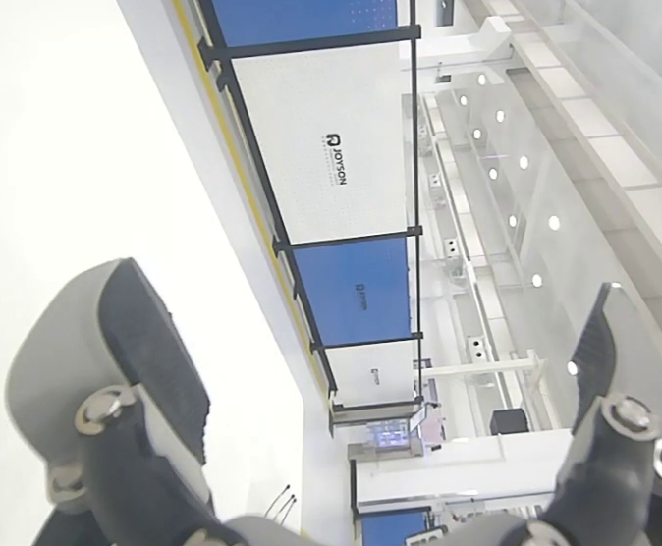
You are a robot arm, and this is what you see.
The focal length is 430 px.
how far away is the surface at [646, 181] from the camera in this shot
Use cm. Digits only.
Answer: 359.8
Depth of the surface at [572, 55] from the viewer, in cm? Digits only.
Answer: 417.0
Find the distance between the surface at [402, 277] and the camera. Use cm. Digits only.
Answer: 247.2
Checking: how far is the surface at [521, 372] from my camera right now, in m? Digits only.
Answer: 4.391
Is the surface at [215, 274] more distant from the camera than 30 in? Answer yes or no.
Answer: no
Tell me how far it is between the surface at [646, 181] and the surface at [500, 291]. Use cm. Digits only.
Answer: 181.0
